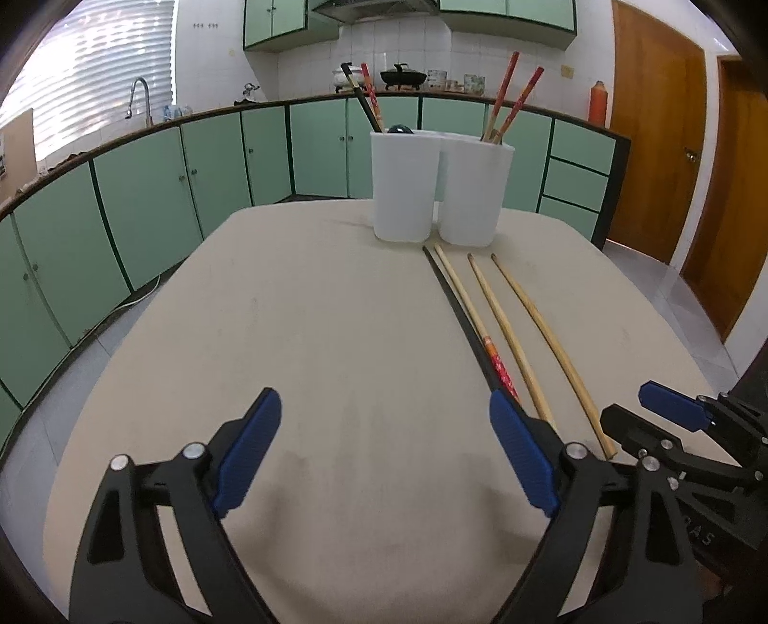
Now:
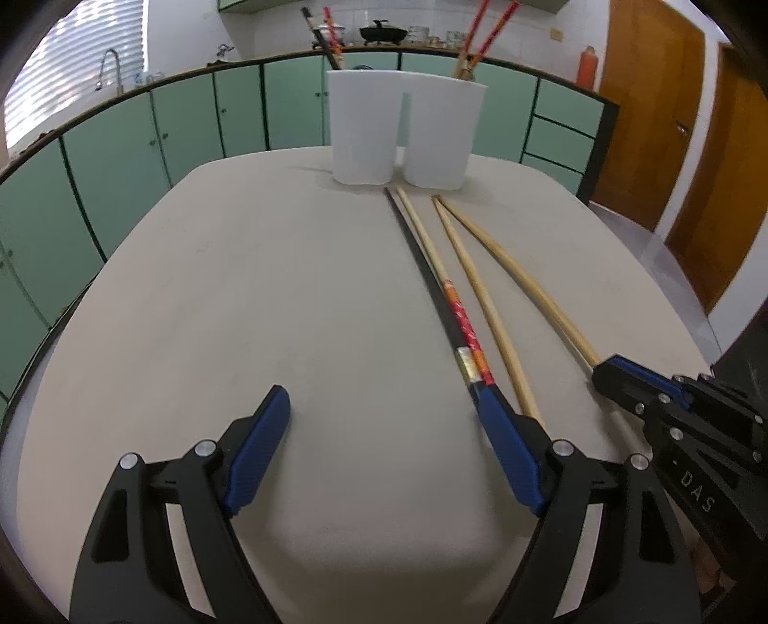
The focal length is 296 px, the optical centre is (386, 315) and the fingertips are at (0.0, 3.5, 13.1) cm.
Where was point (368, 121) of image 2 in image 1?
[412, 183]
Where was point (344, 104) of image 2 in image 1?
[385, 166]
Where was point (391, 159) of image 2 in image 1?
[429, 217]
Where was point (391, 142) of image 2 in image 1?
[429, 200]
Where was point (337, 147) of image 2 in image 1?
[378, 206]
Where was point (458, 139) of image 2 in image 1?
[490, 199]
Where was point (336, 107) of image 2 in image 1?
[378, 168]
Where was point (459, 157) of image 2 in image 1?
[491, 215]
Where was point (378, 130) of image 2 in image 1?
[417, 190]
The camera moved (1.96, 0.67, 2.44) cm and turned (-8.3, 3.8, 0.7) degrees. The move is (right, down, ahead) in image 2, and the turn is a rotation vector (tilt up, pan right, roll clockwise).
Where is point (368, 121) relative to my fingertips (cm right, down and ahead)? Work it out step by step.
In image 1: (412, 183)
Lens distortion: too large to triangulate
Estimated depth ≈ 22.5 cm
Right of the camera ≈ -1.6 cm
Down from the camera ≈ -17.4 cm
Offset = (right, down, depth) − fingertips = (-1.6, -17.4, 22.5) − (0.0, 3.5, 13.1) = (-1.6, -20.9, 9.4) cm
Is that point where the fingertips would close? no
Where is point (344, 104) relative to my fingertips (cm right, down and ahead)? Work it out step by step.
In image 1: (385, 166)
Lens distortion: too large to triangulate
Estimated depth ≈ 21.1 cm
Right of the camera ≈ -3.6 cm
Down from the camera ≈ -18.6 cm
Offset = (right, down, depth) − fingertips = (-3.6, -18.6, 21.1) − (0.0, 3.5, 13.1) = (-3.6, -22.1, 8.0) cm
Is that point where the fingertips would close? no
